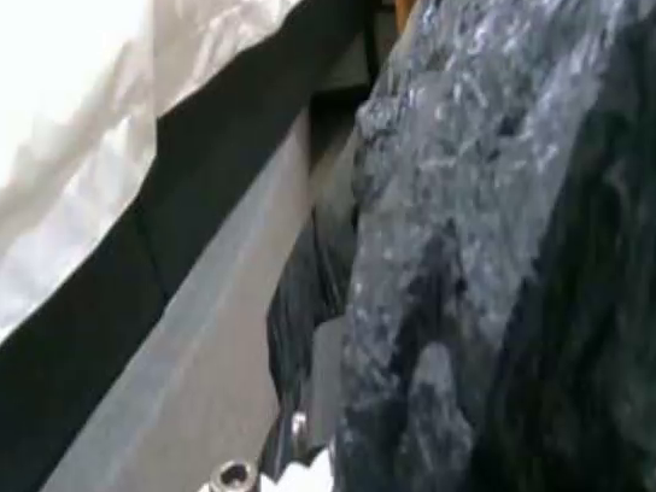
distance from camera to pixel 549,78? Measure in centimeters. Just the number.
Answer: 6.3
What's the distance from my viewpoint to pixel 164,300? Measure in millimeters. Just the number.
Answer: 506
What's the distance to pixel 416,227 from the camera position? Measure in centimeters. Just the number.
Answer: 7.2
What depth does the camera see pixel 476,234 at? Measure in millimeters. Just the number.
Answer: 65
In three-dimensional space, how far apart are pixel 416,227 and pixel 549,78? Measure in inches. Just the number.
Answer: 0.8
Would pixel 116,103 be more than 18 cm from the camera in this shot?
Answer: yes
